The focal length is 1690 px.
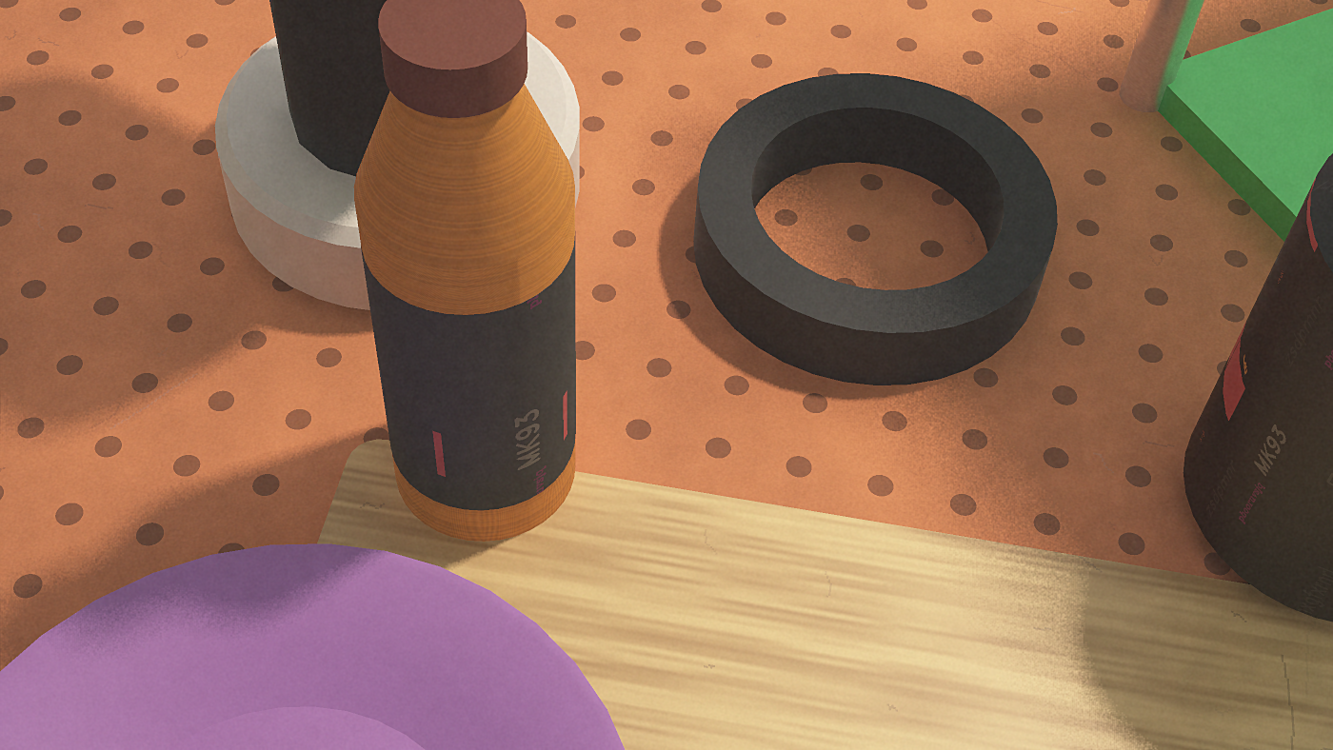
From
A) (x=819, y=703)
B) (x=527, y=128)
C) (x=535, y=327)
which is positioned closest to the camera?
(x=527, y=128)

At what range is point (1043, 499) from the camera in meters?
0.47

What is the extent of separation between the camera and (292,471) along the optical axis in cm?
46.4

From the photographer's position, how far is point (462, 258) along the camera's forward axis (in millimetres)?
365

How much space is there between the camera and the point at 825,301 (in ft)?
1.57

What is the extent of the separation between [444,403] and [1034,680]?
0.17 metres

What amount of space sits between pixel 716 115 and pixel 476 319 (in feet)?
0.67

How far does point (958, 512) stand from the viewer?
0.47 metres

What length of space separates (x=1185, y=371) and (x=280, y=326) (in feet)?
0.88

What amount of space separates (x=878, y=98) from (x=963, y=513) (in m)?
0.14

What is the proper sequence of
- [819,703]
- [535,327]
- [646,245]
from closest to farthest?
[535,327], [819,703], [646,245]

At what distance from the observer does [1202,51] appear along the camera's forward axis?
1.933 ft

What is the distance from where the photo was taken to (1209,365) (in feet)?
1.65

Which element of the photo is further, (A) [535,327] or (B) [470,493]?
(B) [470,493]

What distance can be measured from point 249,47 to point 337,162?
0.11 meters

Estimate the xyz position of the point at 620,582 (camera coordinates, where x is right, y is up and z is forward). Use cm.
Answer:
(-1.2, -5.5, 44.6)

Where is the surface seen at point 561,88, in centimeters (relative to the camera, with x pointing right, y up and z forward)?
(-3.2, 8.7, 51.3)

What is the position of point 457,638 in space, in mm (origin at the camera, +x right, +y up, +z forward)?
(-51, -65, 416)

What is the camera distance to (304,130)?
486 mm

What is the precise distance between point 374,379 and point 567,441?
0.07 metres

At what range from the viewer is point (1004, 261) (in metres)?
0.49

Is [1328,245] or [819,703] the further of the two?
[819,703]
